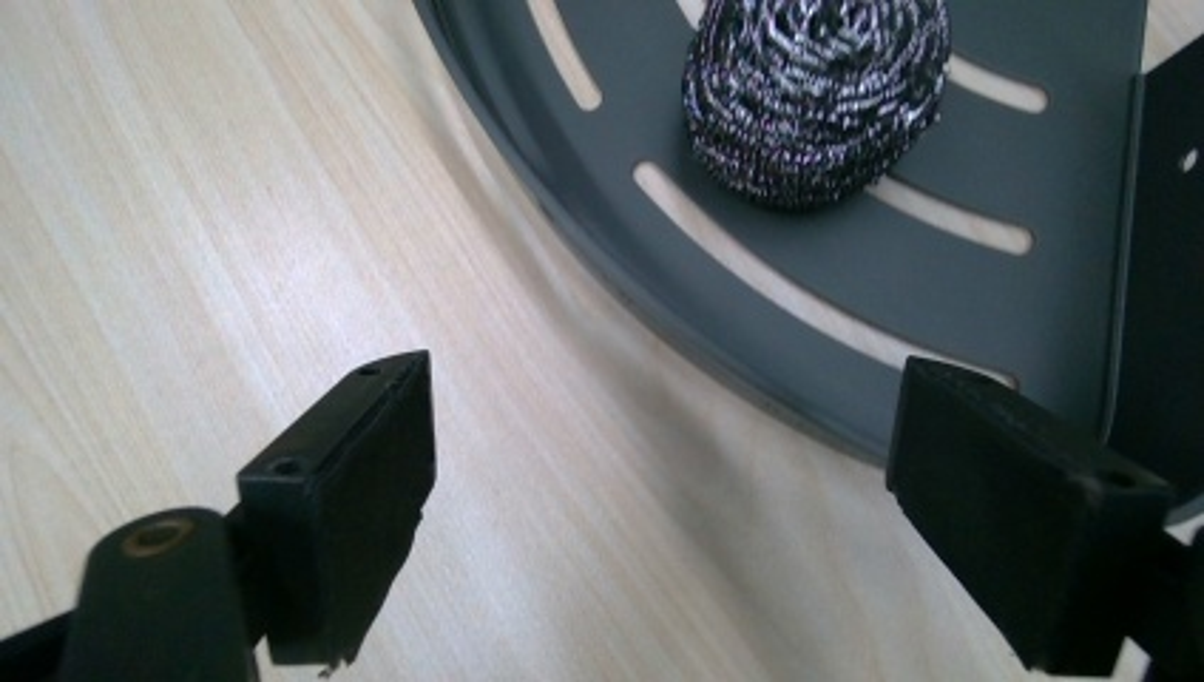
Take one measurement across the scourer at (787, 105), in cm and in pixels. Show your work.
Physical span: about 5.7 cm
Edges: (685, 105), (938, 105)
Span in the image = 938 - 685 = 253 px
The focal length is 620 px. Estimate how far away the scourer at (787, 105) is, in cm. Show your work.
Distance = focal length * physical span / span in the image = 620 * 5.7 / 253 = 14.0 cm
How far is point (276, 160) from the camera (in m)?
0.183
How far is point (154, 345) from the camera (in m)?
0.179
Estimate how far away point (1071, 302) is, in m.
0.161
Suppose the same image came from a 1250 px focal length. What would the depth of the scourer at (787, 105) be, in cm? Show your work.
Distance = focal length * physical span / span in the image = 1250 * 5.7 / 253 = 28.2 cm
